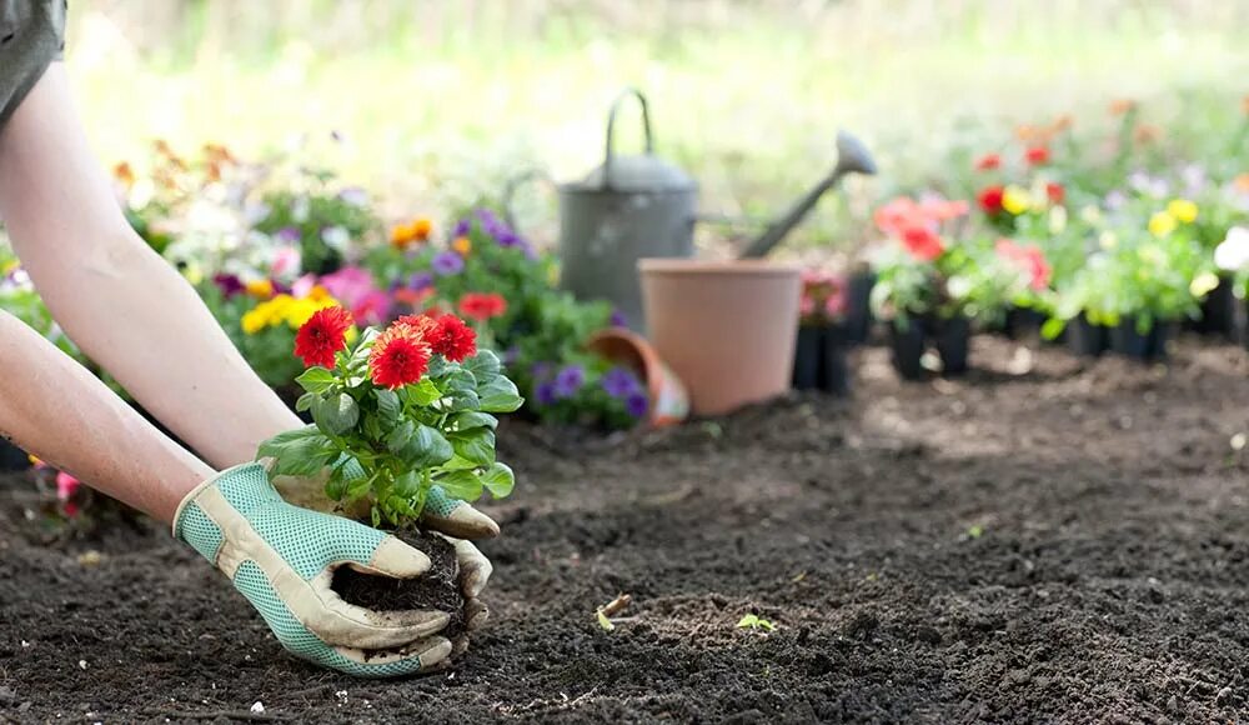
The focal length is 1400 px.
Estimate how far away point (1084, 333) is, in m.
4.652
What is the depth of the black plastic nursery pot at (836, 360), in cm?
435.5
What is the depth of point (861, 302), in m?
4.730
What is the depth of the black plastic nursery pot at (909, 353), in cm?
456.2
